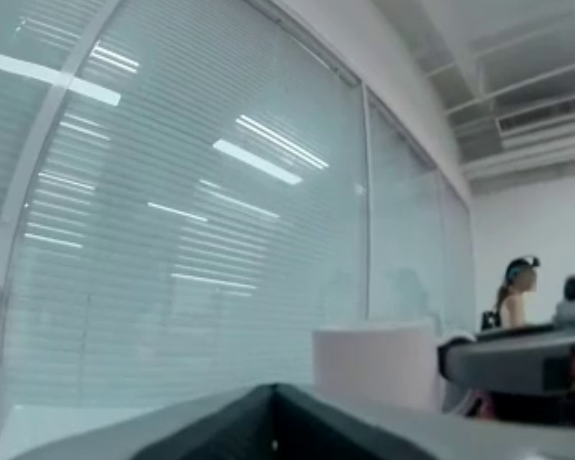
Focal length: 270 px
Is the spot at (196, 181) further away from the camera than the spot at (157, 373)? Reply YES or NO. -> YES
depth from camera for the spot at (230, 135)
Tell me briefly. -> Maybe 81.4 cm.
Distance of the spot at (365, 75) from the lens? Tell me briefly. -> Roughly 157.8 cm.
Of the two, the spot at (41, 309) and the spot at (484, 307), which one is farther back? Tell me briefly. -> Looks like the spot at (484, 307).
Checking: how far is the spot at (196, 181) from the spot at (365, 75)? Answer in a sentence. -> That's roughly 140.0 cm.
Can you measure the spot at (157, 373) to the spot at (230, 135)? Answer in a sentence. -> I get 68.9 cm.
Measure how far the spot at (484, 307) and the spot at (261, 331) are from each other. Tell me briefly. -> Just about 307.8 cm.
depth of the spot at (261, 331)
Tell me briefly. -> Looks like 77.1 cm.
